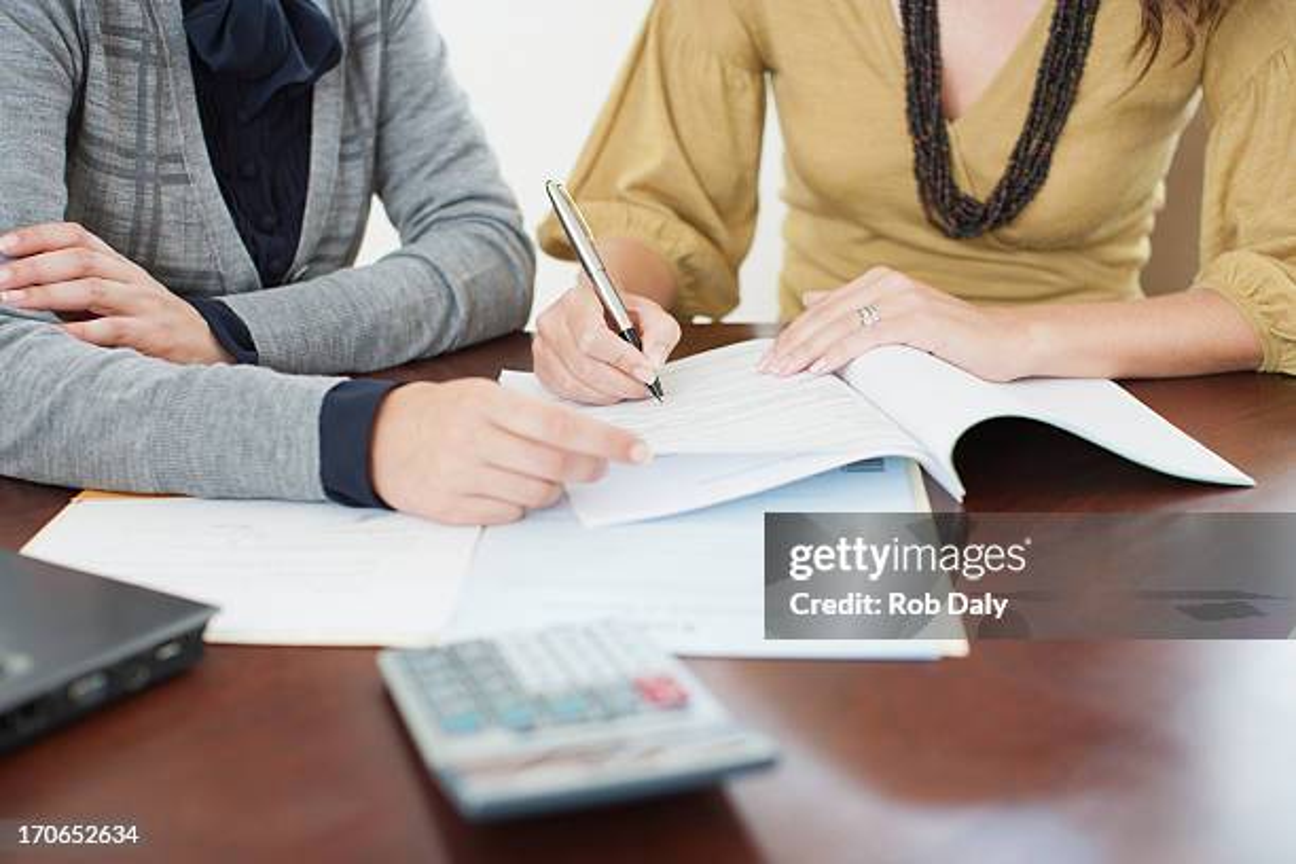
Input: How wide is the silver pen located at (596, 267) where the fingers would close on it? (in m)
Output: 0.012 m
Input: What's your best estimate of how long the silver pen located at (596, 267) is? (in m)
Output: 0.138 m
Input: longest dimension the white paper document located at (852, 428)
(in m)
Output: 0.387 m
